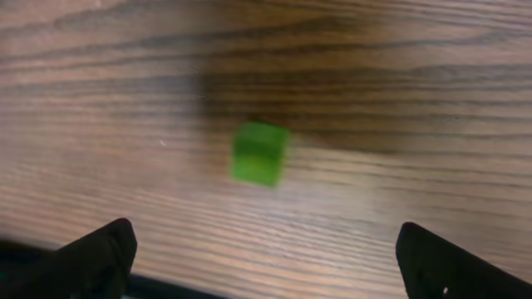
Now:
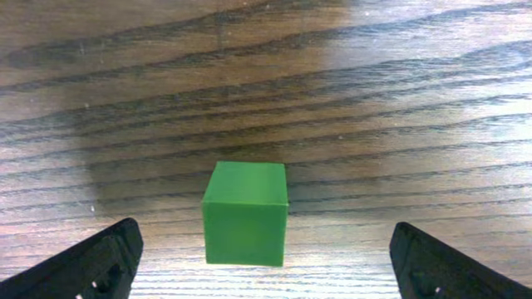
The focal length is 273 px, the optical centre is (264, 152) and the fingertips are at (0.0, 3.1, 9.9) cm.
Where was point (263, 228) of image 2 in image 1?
[265, 157]
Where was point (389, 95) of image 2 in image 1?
[364, 90]
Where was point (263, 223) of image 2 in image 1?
[266, 155]
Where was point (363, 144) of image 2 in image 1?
[343, 123]
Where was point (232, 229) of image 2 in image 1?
[248, 157]
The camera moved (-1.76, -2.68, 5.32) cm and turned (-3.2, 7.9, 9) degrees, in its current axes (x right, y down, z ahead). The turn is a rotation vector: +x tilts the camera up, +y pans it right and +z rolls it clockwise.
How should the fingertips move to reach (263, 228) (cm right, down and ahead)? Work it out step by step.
Same point in image 1: (265, 157)
Lens distortion: small
With the camera's turn undone = (265, 157) rotated by (3.2, -7.9, -9) degrees = (227, 145)
Parallax in y = 145 - 228 = -83 px
Pixels from centre = 145 - 152 = -7 px
Depth = (focal length × move down - pixels from centre × move ahead) / parallax = (273 × (-2.68) - (-7) × 5.32) / (-83) = (-731.64 - (-37.24)) / (-83) = -694.4 / (-83) = 8.4 cm
Right of the camera = (x - centre x) × depth / focal length = (263 - 264) × 8.4 / 273 = 0.0 cm
Down from the camera = (y - centre y) × depth / focal length = (228 - 152) × 8.4 / 273 = 2.3 cm
From the fingertips = (right, down, depth) - fingertips = (0.0, 2.3, 8.4) - (0.0, 3.1, 9.9) = (0.0, -0.8, -1.5) cm
Between the fingers? maybe
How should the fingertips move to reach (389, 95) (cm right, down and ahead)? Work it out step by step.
Same point in image 1: (364, 90)
Lens distortion: small
With the camera's turn undone = (364, 90) rotated by (3.2, -7.9, -9) degrees = (313, 65)
Parallax in x = 313 - 389 = -76 px
Pixels from centre = 313 - 264 = 49 px
Depth = (focal length × move right - pixels from centre × move ahead) / parallax = (273 × (-1.76) - 49 × 5.32) / (-76) = (-480.48 - 260.68) / (-76) = -741.16 / (-76) = 9.8 cm
Right of the camera = (x - centre x) × depth / focal length = (389 - 264) × 9.8 / 273 = 4.5 cm
Down from the camera = (y - centre y) × depth / focal length = (95 - 152) × 9.8 / 273 = -2.0 cm
From the fingertips = (right, down, depth) - fingertips = (4.5, -2.0, 9.8) - (0.0, 3.1, 9.9) = (4.5, -5.1, -0.1) cm
Between the fingers? no
